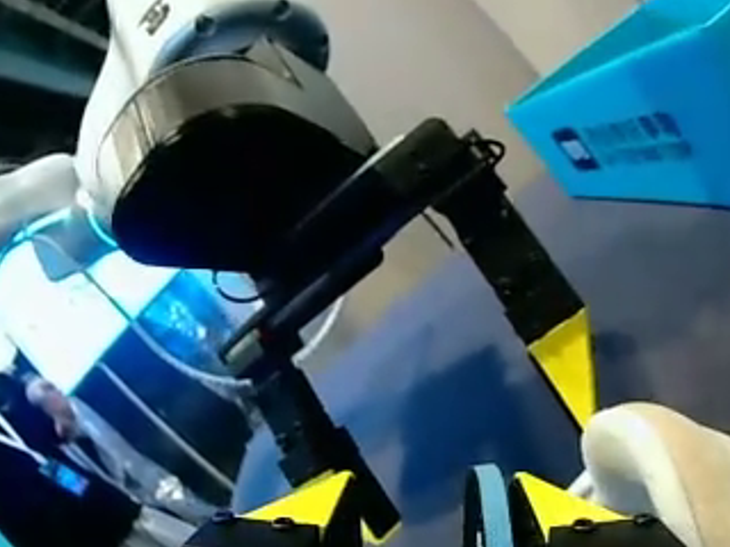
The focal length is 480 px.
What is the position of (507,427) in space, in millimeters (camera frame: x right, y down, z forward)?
(100, 110, 319)

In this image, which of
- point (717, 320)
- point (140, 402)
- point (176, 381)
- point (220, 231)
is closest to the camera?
point (220, 231)

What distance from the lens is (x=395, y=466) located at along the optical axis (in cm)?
39.5

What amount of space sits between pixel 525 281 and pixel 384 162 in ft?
0.191

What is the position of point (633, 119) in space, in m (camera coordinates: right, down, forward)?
(0.212, -0.129, 0.332)

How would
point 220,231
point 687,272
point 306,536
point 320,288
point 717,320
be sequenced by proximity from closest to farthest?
point 306,536 < point 220,231 < point 320,288 < point 717,320 < point 687,272

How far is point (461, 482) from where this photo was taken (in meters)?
0.309

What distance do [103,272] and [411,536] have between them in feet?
5.435

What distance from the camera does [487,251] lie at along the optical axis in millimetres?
145

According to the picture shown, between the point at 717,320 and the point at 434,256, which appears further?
the point at 434,256

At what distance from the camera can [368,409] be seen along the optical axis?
55.1 centimetres

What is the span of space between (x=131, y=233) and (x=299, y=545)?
9.5 centimetres

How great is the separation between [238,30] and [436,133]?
101mm

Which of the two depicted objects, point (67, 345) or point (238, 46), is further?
point (67, 345)

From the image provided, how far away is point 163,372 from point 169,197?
2.040 metres

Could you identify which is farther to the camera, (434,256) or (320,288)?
(434,256)

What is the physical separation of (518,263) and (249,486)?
62.7 centimetres

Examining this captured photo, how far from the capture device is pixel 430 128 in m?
0.146

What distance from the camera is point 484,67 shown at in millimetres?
1603

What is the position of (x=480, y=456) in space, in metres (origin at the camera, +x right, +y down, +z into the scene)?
(0.079, 0.130, 0.316)

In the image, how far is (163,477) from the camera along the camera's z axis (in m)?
2.196

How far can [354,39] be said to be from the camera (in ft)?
5.386

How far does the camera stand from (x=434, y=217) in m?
1.828
